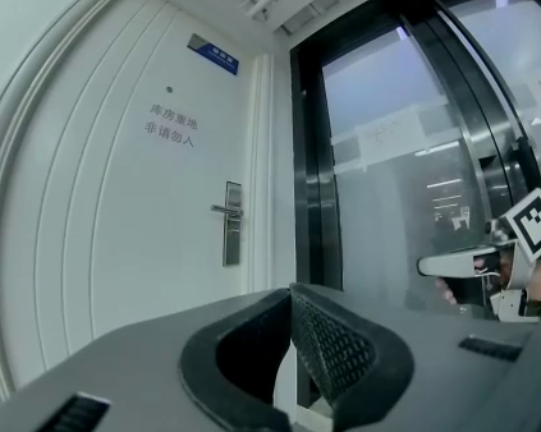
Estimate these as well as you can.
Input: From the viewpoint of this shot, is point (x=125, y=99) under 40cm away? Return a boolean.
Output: False
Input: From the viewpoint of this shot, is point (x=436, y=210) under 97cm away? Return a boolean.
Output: True
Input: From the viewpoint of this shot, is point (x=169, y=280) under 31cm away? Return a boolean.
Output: False
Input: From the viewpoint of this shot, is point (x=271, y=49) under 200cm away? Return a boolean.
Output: True
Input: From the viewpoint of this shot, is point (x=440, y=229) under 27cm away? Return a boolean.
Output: False
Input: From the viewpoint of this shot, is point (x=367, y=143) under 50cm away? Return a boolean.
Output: False
